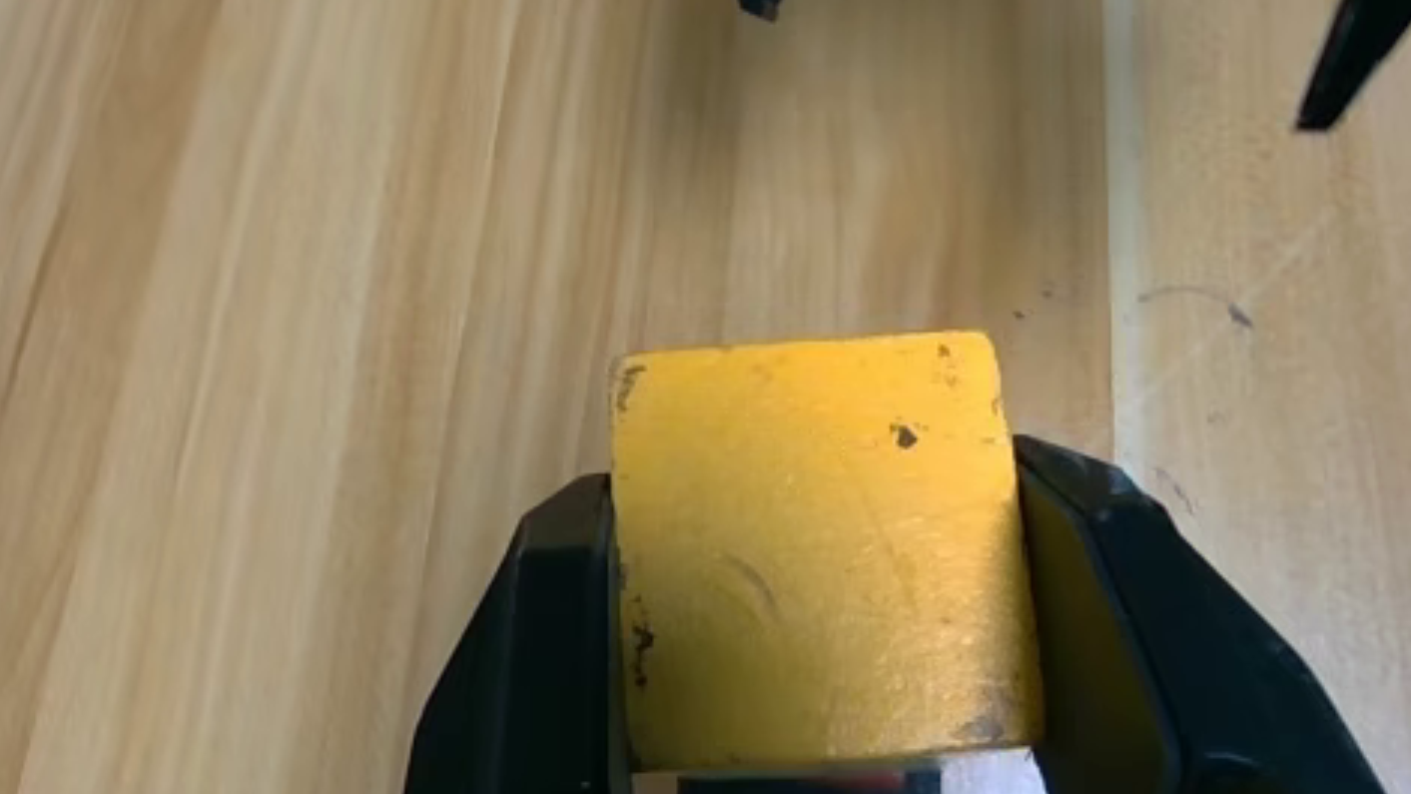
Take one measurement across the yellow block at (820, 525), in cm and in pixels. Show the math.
Real span ≈ 4.2 cm
Endpoints: (807, 342), (837, 763)
Span in pixels = sqrt((837 - 807)^2 + (763 - 342)^2) = 422 px
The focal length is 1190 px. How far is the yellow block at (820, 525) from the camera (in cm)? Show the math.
Distance = focal length * real span / span in pixels = 1190 * 4.2 / 422 = 11.8 cm
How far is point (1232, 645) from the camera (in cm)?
8.8
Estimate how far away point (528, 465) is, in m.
0.26
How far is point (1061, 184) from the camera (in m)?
0.26
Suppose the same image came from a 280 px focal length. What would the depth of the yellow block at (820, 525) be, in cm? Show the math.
Distance = focal length * real span / span in pixels = 280 * 4.2 / 422 = 2.8 cm
